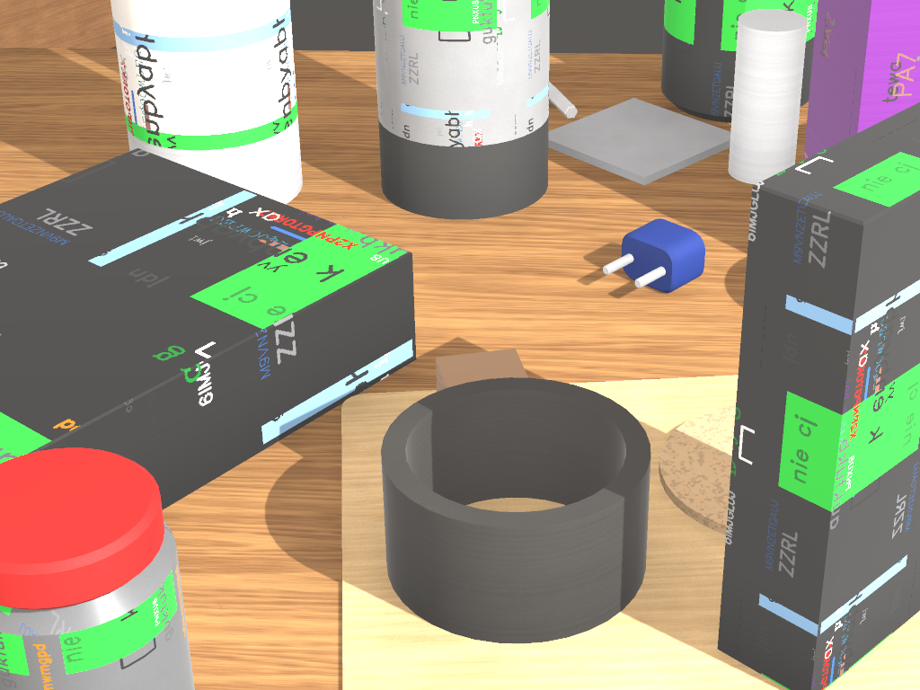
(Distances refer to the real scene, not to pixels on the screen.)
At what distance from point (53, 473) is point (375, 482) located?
0.195 metres

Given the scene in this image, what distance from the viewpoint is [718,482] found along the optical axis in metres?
0.632

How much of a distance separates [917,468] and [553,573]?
0.396ft

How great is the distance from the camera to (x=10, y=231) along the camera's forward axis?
72.3 centimetres

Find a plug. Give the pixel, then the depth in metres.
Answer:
(660, 256), 0.765 metres

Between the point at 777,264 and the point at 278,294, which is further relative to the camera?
the point at 278,294

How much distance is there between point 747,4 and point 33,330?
1.474 feet

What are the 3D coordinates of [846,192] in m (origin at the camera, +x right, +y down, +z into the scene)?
(0.107, -0.042, 0.464)

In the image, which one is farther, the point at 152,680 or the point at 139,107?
the point at 139,107

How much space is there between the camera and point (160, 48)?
80.4 centimetres

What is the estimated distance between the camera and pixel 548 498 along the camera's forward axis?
63.0 centimetres

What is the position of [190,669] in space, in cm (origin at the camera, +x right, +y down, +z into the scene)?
(-7.8, 9.5, 48.8)

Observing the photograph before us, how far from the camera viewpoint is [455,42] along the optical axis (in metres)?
0.799

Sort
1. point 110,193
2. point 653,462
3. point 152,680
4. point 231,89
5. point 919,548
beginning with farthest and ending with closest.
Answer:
point 231,89 > point 110,193 > point 653,462 > point 919,548 > point 152,680

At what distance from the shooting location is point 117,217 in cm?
73.2

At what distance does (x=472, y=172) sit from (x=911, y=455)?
0.361 metres

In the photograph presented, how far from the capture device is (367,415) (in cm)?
68.5

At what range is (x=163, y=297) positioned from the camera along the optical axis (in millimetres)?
668
